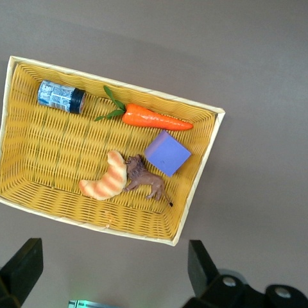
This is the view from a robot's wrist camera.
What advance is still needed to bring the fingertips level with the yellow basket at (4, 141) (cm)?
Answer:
The yellow basket at (4, 141) is 31.2cm ahead.
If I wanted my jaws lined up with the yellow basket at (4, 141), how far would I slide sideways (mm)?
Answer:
Roughly 231mm left for the yellow basket at (4, 141).
